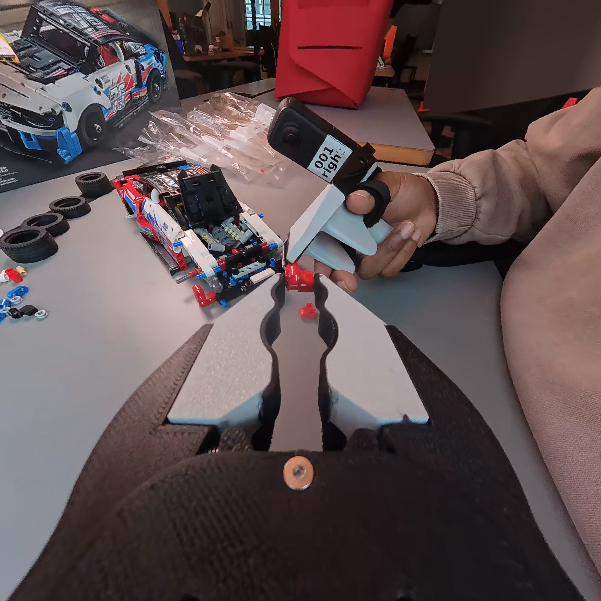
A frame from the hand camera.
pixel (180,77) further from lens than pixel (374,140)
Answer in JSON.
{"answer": true}
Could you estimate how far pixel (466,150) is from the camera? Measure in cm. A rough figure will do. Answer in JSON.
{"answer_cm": 85}
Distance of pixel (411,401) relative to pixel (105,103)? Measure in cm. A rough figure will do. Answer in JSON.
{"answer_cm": 66}
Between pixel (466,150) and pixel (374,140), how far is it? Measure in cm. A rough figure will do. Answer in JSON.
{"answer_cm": 49}
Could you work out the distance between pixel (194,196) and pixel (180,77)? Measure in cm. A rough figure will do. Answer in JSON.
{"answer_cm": 85}
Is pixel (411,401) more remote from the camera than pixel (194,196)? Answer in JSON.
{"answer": false}
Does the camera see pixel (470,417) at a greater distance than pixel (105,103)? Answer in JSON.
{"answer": false}
